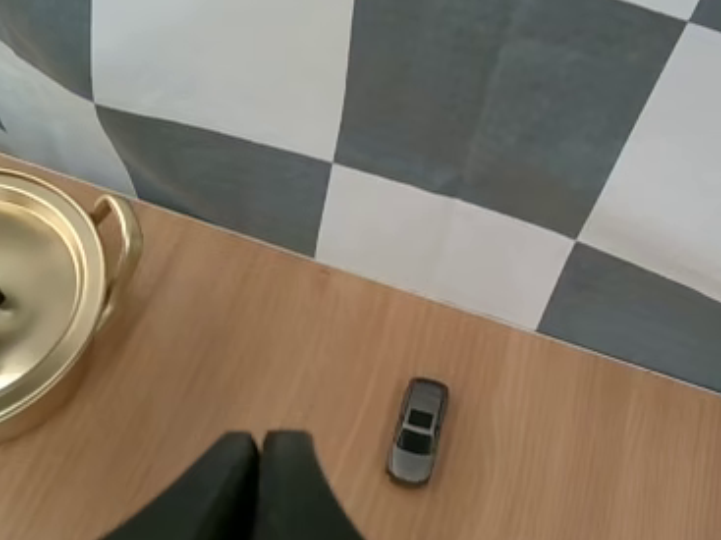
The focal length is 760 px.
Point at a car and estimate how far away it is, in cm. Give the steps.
Position in the image: (415, 432)
Edges: (406, 483), (430, 380)
Size in the image = √((430 − 406)² + (483 − 380)²) = 106 px
True size ≈ 6.3 cm
Depth = focal length × true size / size in the image = 760 × 6.3 / 106 = 45.2 cm
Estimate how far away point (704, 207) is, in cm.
40.0
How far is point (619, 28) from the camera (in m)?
0.35
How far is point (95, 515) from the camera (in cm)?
42.6
